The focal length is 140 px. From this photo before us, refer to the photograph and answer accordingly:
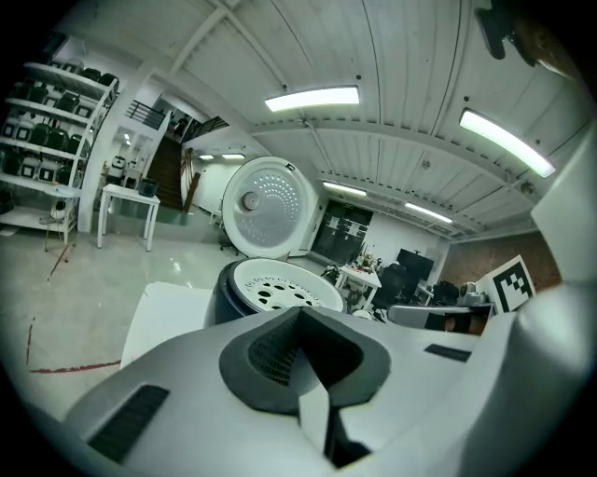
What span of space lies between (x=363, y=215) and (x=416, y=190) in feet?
6.365

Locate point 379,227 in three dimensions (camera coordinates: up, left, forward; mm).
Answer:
(348, -2665, 4327)

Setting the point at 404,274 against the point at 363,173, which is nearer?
the point at 404,274

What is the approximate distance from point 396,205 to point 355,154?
2.229 metres

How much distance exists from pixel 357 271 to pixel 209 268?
229.2 cm

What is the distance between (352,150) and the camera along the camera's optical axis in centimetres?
242.3

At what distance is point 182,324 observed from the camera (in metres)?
0.263

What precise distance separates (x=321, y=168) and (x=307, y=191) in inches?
149.65

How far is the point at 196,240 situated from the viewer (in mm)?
2629

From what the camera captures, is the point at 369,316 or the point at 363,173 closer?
the point at 369,316

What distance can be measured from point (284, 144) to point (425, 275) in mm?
5611

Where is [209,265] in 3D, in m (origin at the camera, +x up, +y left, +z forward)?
(-0.439, 1.413, 1.977)

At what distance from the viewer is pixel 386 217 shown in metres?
4.245

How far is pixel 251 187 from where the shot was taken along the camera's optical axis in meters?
0.307

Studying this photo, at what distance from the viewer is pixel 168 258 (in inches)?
63.00

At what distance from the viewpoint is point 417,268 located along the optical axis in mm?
3674

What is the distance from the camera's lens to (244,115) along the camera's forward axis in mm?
2270

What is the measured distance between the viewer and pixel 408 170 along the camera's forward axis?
2.155 m

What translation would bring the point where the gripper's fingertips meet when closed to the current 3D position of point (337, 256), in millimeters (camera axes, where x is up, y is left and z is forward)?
(-585, -1296, 4615)

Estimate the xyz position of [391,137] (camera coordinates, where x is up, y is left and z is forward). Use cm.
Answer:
(137.4, -124.9, 146.7)

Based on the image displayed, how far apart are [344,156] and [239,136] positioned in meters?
2.660

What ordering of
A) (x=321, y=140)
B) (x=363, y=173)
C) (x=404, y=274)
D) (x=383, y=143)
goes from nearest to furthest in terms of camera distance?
(x=383, y=143), (x=404, y=274), (x=321, y=140), (x=363, y=173)

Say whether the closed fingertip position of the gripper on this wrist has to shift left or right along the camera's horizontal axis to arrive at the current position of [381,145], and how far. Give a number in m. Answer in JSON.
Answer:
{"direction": "right", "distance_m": 1.384}

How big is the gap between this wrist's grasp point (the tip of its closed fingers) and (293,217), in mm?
333

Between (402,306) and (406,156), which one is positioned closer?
(402,306)

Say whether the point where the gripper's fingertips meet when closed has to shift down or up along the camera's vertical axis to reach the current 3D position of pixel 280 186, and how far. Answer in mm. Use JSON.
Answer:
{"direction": "up", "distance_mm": 191}

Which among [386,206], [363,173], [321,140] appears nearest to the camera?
[321,140]
